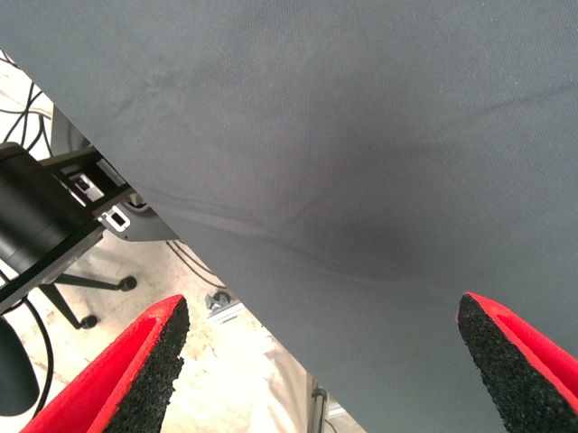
I want to know how far pixel (361,303) is from the camera. In centimetres, please. Roughly is fine. Tell me briefly.
=> 25 cm, roughly.
I want to know how far pixel (442,84) is from the camera. In centimetres, please. Roughly is fine. Tell me briefly.
=> 18 cm, roughly.
I want to know how far pixel (161,245) is from the camera. In centimetres, please. Roughly is fine. Tell me briefly.
=> 142 cm, roughly.
I want to know how far pixel (240,17) is from the camera. In centimetres, please. Roughly is fine. Tell me briefly.
=> 18 cm, roughly.
I want to know how far pixel (242,81) is from the camera. In centimetres, please. Roughly is fine. Tell me briefly.
=> 19 cm, roughly.
I want to know how far pixel (317,32) is from the camera. In centimetres, please. Roughly is fine. Tell me briefly.
=> 17 cm, roughly.
Say the depth of pixel (301,165). In centimetres, please. Roughly is fine. Tell me briefly.
=> Approximately 21 cm.
Measure pixel (161,245) to pixel (361,303), straight line. In centimetres, please. Roughly is fine. Answer in a sentence.
=> It comes to 131 cm.
